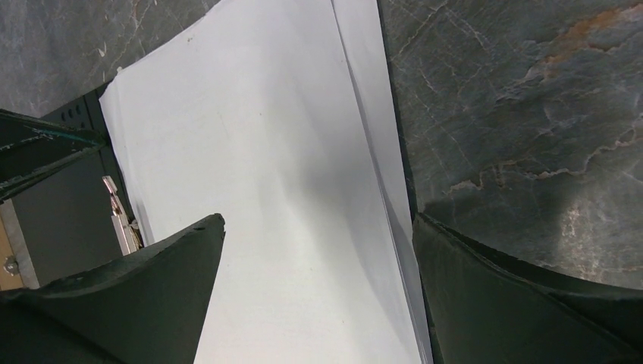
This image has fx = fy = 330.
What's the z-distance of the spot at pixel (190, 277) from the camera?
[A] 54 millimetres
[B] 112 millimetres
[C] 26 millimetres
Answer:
[B] 112 millimetres
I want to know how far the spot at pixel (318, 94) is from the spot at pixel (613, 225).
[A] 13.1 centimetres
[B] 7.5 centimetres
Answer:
[A] 13.1 centimetres
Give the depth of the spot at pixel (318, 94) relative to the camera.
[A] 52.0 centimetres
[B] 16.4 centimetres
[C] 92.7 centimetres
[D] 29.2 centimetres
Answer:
[B] 16.4 centimetres
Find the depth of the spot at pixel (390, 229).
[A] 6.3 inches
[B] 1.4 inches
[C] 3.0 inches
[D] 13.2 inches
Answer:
[A] 6.3 inches
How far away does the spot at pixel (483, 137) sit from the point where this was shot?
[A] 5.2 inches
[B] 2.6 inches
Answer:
[A] 5.2 inches
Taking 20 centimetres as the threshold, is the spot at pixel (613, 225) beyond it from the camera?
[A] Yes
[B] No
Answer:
[B] No
